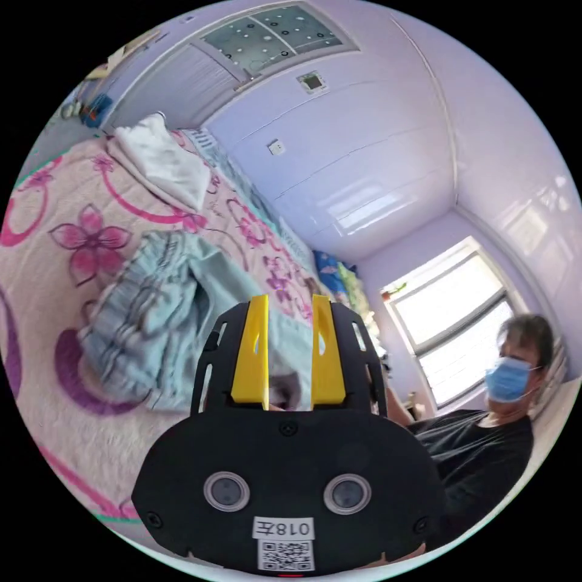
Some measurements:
Query: How far is the spot at pixel (372, 220) away from the spot at pixel (380, 280), in m? Digits only.
Result: 0.95
Query: Tell me the distance from the viewpoint to the spot at pixel (377, 201). Measure in m. Digits only.
Result: 2.01
Query: How far does the spot at pixel (380, 280) lie from the point of view of this shot, in m? Digits only.
Result: 2.52
